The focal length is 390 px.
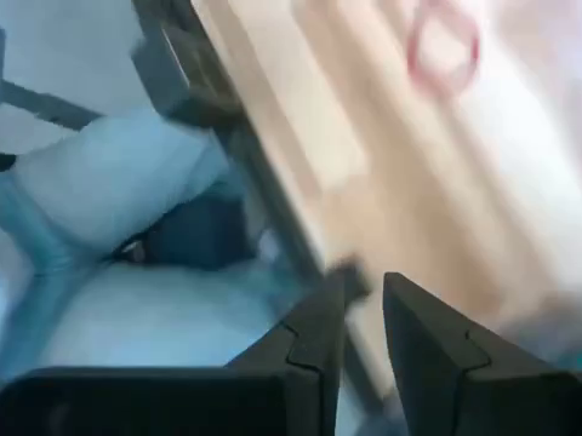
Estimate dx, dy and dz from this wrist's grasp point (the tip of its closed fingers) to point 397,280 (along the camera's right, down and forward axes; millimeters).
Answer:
(6, -3, -9)

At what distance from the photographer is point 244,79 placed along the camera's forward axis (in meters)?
0.253

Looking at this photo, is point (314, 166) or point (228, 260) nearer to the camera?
point (314, 166)

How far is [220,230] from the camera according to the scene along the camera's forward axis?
0.590 meters

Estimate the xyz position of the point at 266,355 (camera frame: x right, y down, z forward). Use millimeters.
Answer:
(-4, 22, 63)

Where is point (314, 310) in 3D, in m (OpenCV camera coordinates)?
(0.005, 0.019, 0.081)

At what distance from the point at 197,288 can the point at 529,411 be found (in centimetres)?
54.7

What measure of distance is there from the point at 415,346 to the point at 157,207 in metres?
0.564

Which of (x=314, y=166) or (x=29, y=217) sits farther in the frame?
(x=29, y=217)

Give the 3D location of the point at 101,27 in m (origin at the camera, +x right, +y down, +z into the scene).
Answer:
(-0.637, -0.645, 1.394)

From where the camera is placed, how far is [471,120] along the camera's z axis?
199 millimetres

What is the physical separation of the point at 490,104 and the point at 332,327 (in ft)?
0.568

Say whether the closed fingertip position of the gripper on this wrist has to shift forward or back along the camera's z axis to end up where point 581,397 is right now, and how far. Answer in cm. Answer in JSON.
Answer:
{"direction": "back", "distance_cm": 7.4}

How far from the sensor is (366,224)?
0.222 m

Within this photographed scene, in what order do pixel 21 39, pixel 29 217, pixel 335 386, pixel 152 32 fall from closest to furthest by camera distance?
1. pixel 335 386
2. pixel 152 32
3. pixel 29 217
4. pixel 21 39

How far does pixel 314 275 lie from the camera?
0.764ft

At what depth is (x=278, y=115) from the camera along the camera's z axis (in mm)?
244

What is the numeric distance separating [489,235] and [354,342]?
0.096 meters

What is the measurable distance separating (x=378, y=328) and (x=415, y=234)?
58mm

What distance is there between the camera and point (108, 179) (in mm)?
575

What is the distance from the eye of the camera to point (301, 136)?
23.8cm

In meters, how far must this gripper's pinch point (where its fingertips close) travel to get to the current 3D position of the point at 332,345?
0.041

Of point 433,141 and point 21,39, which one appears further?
point 21,39

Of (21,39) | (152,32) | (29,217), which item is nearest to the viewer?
(152,32)

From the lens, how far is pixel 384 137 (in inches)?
8.56

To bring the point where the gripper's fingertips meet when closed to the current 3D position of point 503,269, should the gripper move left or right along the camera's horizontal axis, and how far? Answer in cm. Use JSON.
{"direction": "right", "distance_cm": 8.9}

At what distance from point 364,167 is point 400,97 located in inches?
1.70
